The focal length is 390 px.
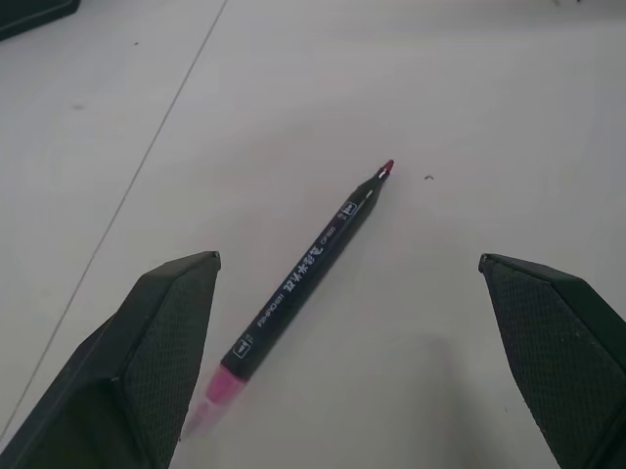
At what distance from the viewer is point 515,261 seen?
9.2 centimetres

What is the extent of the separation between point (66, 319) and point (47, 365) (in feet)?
0.069

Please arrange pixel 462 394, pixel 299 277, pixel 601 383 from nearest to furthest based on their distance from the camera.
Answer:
1. pixel 601 383
2. pixel 462 394
3. pixel 299 277

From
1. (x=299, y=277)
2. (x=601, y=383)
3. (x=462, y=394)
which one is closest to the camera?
(x=601, y=383)

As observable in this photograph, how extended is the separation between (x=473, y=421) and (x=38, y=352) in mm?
180

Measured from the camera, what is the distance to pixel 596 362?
61 mm

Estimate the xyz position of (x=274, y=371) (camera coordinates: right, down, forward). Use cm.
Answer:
(-1.3, 4.8, 13.6)

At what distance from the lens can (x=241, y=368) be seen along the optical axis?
0.126m

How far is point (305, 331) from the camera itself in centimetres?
14.1

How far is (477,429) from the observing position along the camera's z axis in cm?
9.4

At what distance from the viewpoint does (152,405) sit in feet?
0.207

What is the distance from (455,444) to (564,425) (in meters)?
0.033

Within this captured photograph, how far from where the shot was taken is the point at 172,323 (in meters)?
0.071

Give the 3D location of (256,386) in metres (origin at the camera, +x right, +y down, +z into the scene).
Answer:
(-0.020, 0.053, 0.135)

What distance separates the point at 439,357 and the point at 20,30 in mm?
489

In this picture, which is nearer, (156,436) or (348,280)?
(156,436)

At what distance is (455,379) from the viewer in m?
0.104

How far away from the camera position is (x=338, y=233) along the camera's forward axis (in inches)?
5.57

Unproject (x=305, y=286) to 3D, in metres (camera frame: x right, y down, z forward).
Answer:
(-0.002, 0.018, 0.136)

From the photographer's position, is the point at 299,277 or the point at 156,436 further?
the point at 299,277

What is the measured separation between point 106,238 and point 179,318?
146mm

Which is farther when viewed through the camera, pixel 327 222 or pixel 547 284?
pixel 327 222
